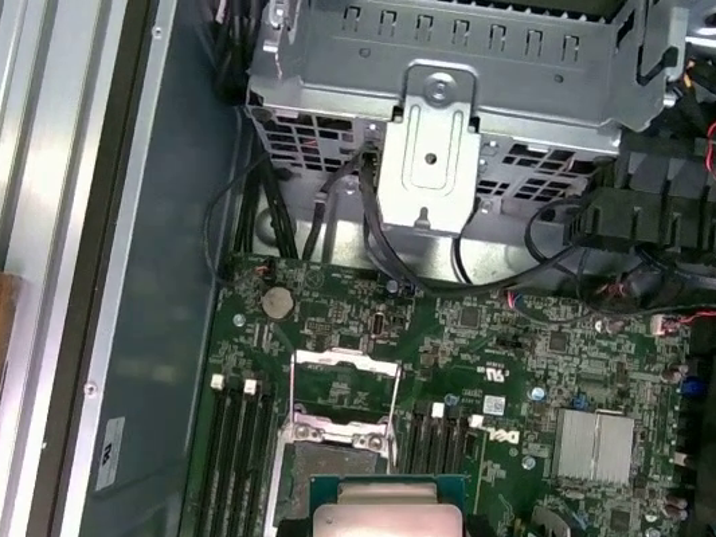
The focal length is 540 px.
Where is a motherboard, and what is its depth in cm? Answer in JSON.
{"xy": [414, 376], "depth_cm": 33.9}
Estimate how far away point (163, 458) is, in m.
0.29
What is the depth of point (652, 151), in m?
0.26
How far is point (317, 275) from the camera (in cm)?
34.5
